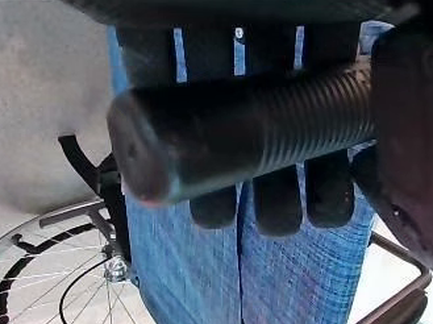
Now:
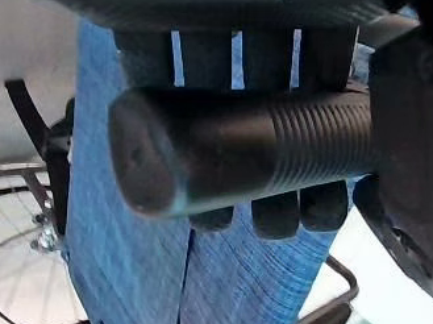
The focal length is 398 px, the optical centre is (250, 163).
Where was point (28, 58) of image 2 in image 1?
[80, 110]
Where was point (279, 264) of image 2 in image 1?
[324, 252]
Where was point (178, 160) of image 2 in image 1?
moved
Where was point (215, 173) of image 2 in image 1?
moved
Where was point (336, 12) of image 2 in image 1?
on the gripper
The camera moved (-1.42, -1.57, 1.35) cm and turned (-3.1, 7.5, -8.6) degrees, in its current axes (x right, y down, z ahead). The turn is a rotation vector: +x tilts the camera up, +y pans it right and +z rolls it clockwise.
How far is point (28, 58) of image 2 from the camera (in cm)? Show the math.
Same point in image 1: (80, 110)
Lens distortion: small
Corrected for the turn = (80, 110) rotated by (3.1, -7.5, 8.6) degrees = (25, 53)
Disparity in y = 53 - 58 = -5 px, too small to triangulate
Depth ~ 76.8 cm
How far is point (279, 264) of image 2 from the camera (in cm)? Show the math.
Same point in image 1: (324, 252)
Lens distortion: small
Corrected for the turn = (324, 252) rotated by (3.1, -7.5, 8.6) degrees = (259, 235)
Disparity in y = 235 - 264 = -29 px
Pixels from centre = 235 - 163 = 72 px
Depth = (focal length * move down - pixels from centre * move ahead) / disparity = (398 * (-1.57) - 72 * 1.35) / (-29) = (-624.86 - 97.2) / (-29) = -722.06 / (-29) = 24.9 cm
